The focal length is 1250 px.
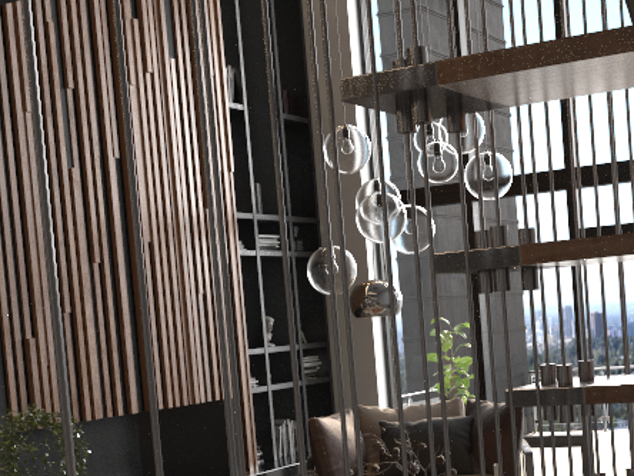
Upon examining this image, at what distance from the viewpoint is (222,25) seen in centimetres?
985

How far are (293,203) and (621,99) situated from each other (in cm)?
282

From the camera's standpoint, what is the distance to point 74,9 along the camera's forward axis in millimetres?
7911

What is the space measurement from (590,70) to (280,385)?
8.32 m

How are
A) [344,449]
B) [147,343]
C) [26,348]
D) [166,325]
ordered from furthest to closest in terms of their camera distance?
[166,325], [26,348], [344,449], [147,343]

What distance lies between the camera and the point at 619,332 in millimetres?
27064

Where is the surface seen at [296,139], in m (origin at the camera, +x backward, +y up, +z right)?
(-10.61, 0.80, -0.16)

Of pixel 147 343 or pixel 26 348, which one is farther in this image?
pixel 26 348

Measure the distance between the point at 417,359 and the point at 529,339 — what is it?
39.4 inches

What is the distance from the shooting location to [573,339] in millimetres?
9654

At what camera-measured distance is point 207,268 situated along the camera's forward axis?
8793 mm

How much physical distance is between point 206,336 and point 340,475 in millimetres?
1496

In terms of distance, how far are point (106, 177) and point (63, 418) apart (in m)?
7.10

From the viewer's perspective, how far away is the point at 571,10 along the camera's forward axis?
975cm

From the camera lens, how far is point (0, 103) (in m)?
7.31

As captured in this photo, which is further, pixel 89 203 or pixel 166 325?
pixel 166 325

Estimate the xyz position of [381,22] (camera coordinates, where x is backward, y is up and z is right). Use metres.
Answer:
(-10.58, 1.74, 0.54)

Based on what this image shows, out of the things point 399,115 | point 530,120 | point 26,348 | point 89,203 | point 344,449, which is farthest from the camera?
point 89,203

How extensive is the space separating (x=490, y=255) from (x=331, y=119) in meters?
0.45

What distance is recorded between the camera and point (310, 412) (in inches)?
413

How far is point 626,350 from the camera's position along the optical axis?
2344 millimetres

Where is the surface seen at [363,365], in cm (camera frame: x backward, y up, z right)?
(-1029, -105, 38)

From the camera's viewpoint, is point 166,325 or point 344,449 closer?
point 344,449
